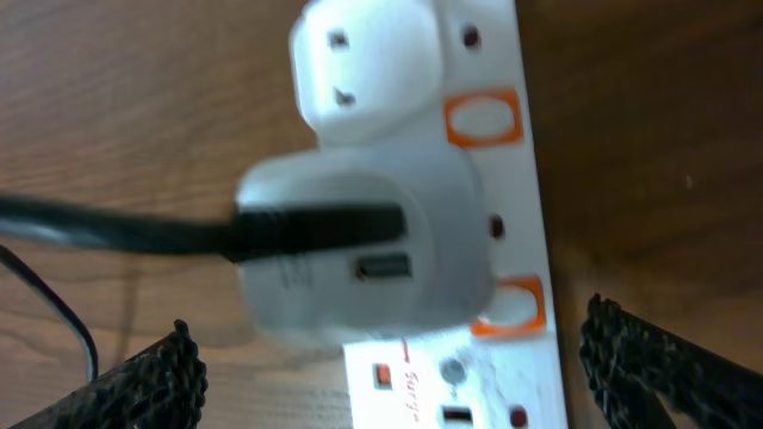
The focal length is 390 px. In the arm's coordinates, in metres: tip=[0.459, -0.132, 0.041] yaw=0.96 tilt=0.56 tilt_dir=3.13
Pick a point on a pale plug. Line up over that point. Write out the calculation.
Pale plug: at (357, 305)
Spot straight below the gripper: (377, 354)
Gap right in the picture ~ -0.002 m
Gap up in the picture ~ 0.013 m
Picture right, in the arm's axes = (cos(yaw), sin(yaw)) = (cos(0.96), sin(0.96)) = (0.574, 0.819)
Picture up, in the arm's axes = (-sin(yaw), cos(yaw)) = (-0.819, 0.574)
Move = gap right * picture right + gap up * picture up = -0.002 * (0.574, 0.819) + 0.013 * (-0.819, 0.574) = (-0.012, 0.006) m
New position = tip + move = (0.459, -0.132) + (-0.012, 0.006) = (0.447, -0.126) m
Length of the move = sqrt((-0.012)**2 + 0.006**2) = 0.013 m
Already lined up (within 0.02 m)? 0.013 < 0.02, so yes
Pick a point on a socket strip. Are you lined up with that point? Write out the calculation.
Socket strip: at (507, 393)
Spot straight below the gripper: (377, 354)
Gap right in the picture ~ 0.029 m
Gap up in the picture ~ -0.017 m
Picture right, in the arm's axes = (cos(yaw), sin(yaw)) = (cos(0.96), sin(0.96)) = (0.574, 0.819)
Picture up, in the arm's axes = (-sin(yaw), cos(yaw)) = (-0.819, 0.574)
Move = gap right * picture right + gap up * picture up = 0.029 * (0.574, 0.819) + (-0.017) * (-0.819, 0.574) = (0.031, 0.014) m
New position = tip + move = (0.459, -0.132) + (0.031, 0.014) = (0.490, -0.118) m
Length of the move = sqrt(0.031**2 + 0.014**2) = 0.034 m
Lined up (within 0.02 m)? 0.034 >= 0.02, so no
